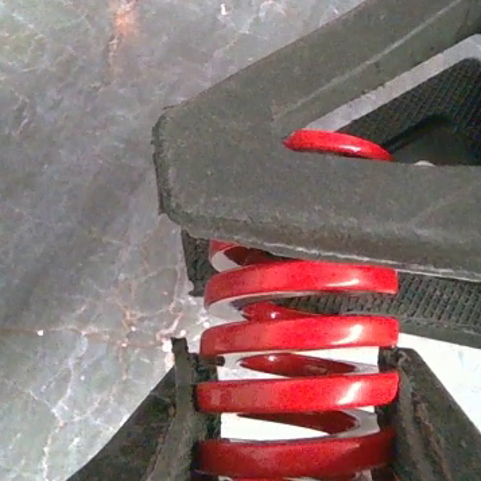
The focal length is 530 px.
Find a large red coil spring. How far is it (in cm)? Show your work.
Location: (297, 340)
Edge pixels: (201, 383), (395, 395)
Apparent size = sqrt((395 - 201)**2 + (395 - 383)**2) = 194 px
Real size ~ 2.9 cm
Distance = focal length * real size / apparent size = 530 * 2.9 / 194 = 7.9 cm
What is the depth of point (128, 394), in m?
0.20
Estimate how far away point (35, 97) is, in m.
0.23
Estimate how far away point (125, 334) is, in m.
0.21
